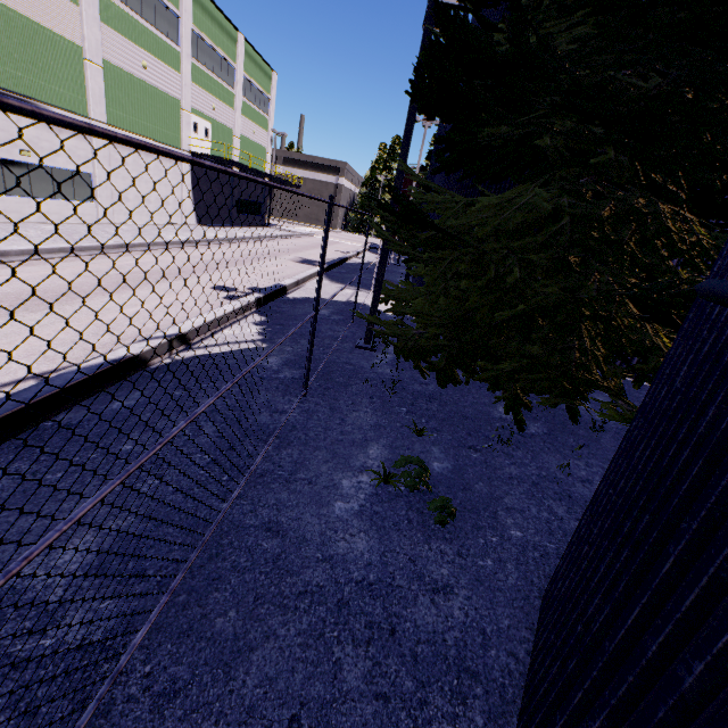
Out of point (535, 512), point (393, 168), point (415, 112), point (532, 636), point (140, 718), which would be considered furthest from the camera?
point (393, 168)

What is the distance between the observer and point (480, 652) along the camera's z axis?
9.41 ft

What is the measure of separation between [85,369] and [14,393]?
93 centimetres

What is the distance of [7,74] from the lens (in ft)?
48.4

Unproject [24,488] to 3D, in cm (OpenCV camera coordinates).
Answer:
(-358, 131, 383)

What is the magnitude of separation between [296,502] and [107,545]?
1.69 meters

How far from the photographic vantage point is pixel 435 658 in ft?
9.08

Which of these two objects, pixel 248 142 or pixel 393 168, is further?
pixel 393 168

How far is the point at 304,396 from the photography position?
6.20m

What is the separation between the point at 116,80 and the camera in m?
19.8

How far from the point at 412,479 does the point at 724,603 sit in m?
3.47

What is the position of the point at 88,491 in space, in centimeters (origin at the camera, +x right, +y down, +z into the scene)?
(-276, 128, 364)

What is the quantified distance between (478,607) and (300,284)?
14105 mm

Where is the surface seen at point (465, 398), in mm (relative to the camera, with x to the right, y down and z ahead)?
(2055, 700, 7348)

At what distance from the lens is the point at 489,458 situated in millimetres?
5457

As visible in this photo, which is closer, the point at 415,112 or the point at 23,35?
the point at 415,112

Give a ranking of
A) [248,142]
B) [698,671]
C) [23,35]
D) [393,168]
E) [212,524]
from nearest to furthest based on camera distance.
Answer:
[698,671] → [212,524] → [23,35] → [248,142] → [393,168]

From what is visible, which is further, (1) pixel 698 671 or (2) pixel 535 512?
(2) pixel 535 512

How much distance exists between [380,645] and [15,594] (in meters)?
2.71

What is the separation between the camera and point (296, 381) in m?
6.68

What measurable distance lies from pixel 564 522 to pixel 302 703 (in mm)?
3545

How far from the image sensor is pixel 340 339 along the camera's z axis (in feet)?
30.7

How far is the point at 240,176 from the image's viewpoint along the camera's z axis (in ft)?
7.98
